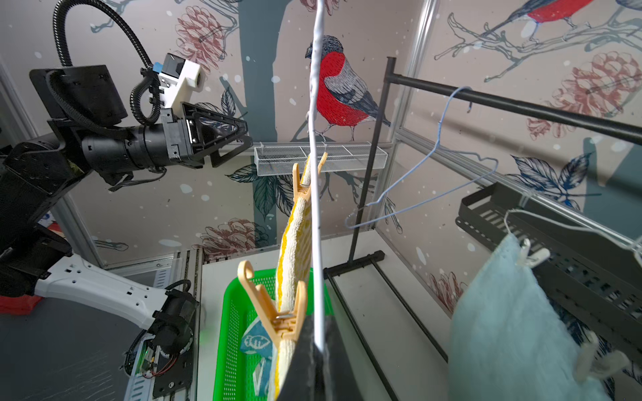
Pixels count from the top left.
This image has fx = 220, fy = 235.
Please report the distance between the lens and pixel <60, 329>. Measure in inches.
approx. 21.7in
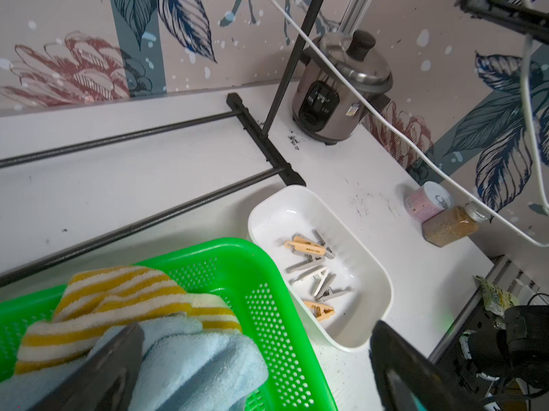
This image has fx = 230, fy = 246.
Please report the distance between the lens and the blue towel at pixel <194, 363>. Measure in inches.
approx. 7.7in
